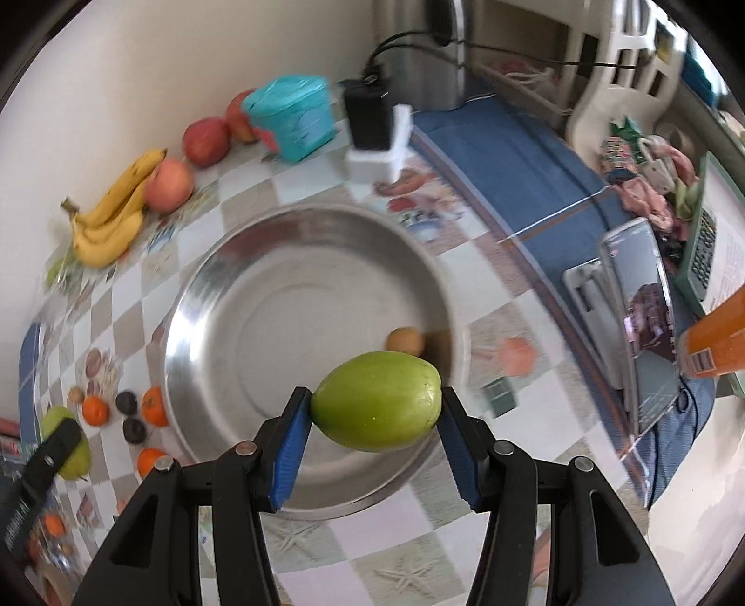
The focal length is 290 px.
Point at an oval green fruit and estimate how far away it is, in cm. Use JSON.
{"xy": [381, 400], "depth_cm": 9.2}
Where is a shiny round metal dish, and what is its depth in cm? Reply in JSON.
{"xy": [308, 287], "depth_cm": 23.0}
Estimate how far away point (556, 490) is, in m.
0.060
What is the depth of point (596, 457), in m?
0.153
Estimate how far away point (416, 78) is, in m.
0.265
